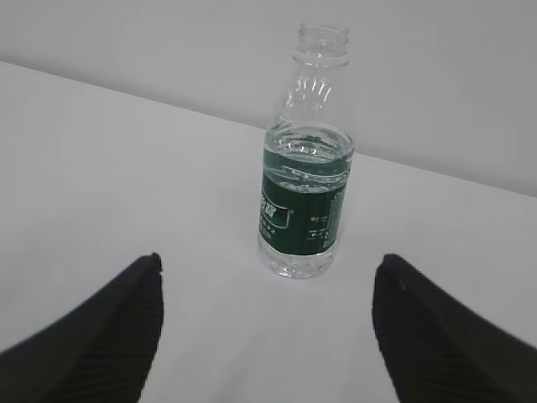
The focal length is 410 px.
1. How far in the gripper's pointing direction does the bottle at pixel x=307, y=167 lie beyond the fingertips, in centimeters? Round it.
Roughly 14 centimeters ahead of the tips.
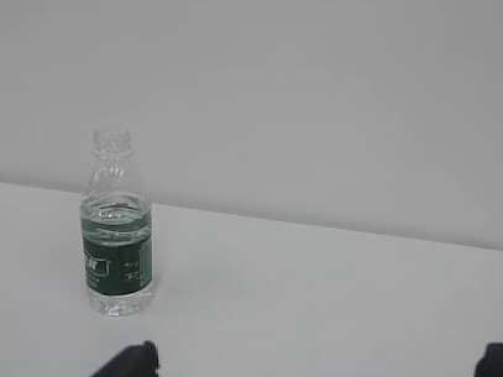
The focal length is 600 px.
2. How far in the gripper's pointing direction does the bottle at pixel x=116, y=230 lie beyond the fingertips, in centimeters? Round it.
Roughly 39 centimeters ahead of the tips.
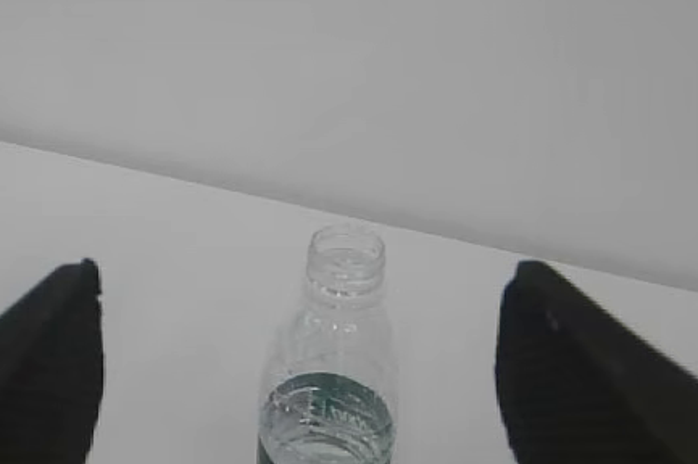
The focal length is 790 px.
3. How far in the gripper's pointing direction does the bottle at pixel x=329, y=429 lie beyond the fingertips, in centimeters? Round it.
Roughly 14 centimeters ahead of the tips.
